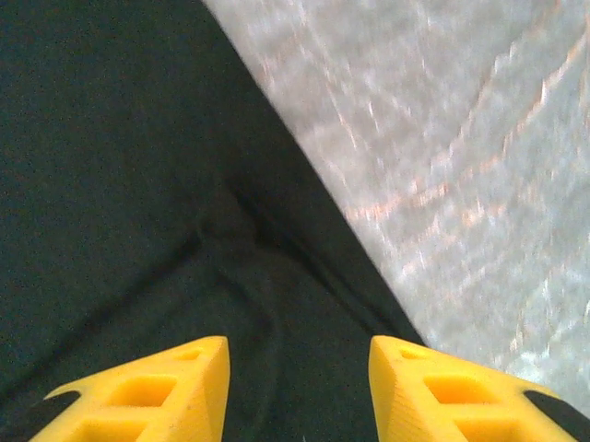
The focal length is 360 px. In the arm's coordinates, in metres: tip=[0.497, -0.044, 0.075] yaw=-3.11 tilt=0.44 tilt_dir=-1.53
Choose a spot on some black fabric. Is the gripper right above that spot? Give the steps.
Black fabric: pixel (138, 124)
Spot straight below the gripper: (300, 303)
Error right in the picture ≈ -0.064 m
Error up in the picture ≈ 0.072 m
Picture right, in the arm's axes = (cos(yaw), sin(yaw)) = (cos(-3.11), sin(-3.11)) = (-1.000, -0.032)
Picture up, in the arm's axes = (-sin(yaw), cos(yaw)) = (0.032, -1.000)
Move = error right × picture right + error up × picture up = -0.064 × (-1.000, -0.032) + 0.072 × (0.032, -1.000) = (0.066, -0.070) m
Goal = tip + move = (0.497, -0.044) + (0.066, -0.070) = (0.563, -0.114) m
Length of the move = √(0.066² + (-0.070)²) = 0.096 m
Lined up (within 0.02 m)? 0.096 ≥ 0.02, so no
